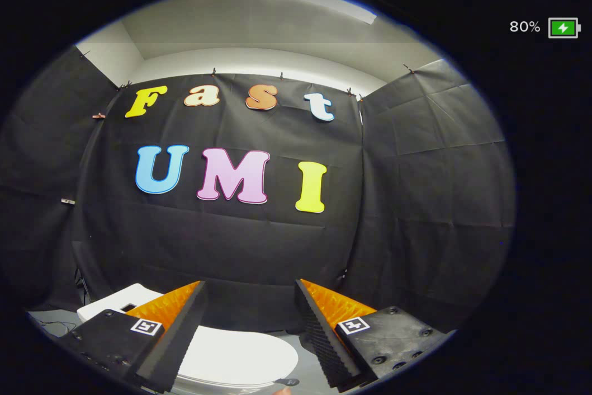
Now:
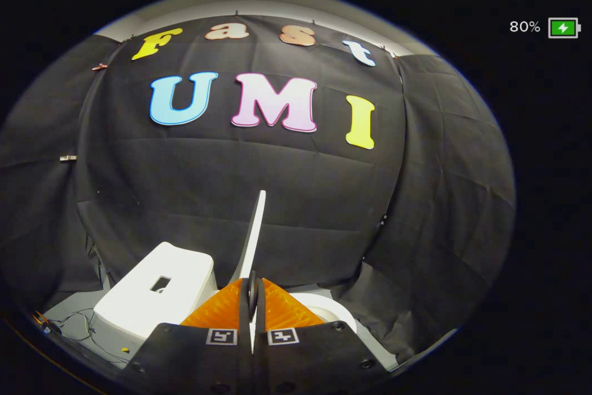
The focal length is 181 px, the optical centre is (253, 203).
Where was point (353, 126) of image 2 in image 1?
[303, 193]
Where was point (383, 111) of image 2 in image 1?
[336, 171]
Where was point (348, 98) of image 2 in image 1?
[300, 164]
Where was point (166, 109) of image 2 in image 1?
[148, 178]
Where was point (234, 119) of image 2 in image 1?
[199, 193]
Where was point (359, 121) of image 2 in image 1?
[310, 186]
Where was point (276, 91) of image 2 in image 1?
[234, 166]
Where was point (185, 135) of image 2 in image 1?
[161, 203]
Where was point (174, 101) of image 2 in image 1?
[154, 171]
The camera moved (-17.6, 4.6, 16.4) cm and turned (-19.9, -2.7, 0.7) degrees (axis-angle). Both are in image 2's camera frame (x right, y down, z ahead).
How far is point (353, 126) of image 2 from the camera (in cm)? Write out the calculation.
Same point in image 1: (303, 193)
Lens distortion: too large to triangulate
Estimated depth: about 71.6 cm
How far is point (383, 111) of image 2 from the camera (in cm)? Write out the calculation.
Same point in image 1: (336, 171)
Lens distortion: too large to triangulate
Estimated depth: about 65.4 cm
